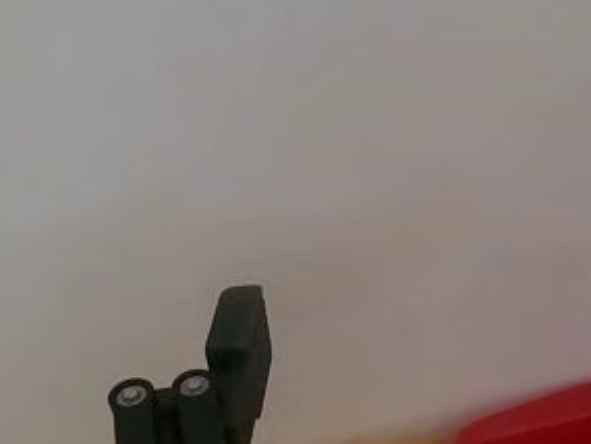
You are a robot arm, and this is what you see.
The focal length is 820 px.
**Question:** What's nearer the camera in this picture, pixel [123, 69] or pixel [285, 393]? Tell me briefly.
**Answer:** Should be pixel [123, 69].

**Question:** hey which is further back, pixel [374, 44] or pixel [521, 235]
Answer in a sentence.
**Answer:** It's pixel [521, 235].

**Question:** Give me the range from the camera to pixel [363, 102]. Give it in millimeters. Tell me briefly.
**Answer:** Estimated at 226 mm.

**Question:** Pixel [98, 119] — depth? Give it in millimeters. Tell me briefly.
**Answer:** About 214 mm from the camera.

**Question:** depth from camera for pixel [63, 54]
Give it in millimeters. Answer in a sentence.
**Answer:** The depth is 205 mm.

